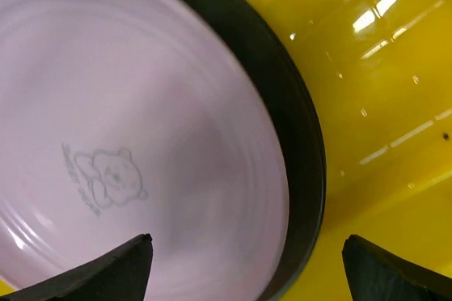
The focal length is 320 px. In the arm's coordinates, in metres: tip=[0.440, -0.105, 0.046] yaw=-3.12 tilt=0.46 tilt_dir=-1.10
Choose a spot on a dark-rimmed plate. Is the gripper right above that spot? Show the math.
Dark-rimmed plate: pixel (306, 167)
Going straight down, the gripper lands at: (268, 188)
Offset right in the image ≈ 0.025 m
Offset up in the image ≈ 0.033 m
Image right, in the arm's axes = (cos(yaw), sin(yaw)) = (cos(-3.12), sin(-3.12)) = (-1.000, -0.022)
Image up, in the arm's axes = (-sin(yaw), cos(yaw)) = (0.022, -1.000)
Move = offset right × image right + offset up × image up = 0.025 × (-1.000, -0.022) + 0.033 × (0.022, -1.000) = (-0.024, -0.034) m
New position = tip + move = (0.440, -0.105) + (-0.024, -0.034) = (0.416, -0.139) m
Distance to move = √((-0.024)² + (-0.034)²) = 0.042 m
Lined up (within 0.02 m)? 0.042 ≥ 0.02, so no
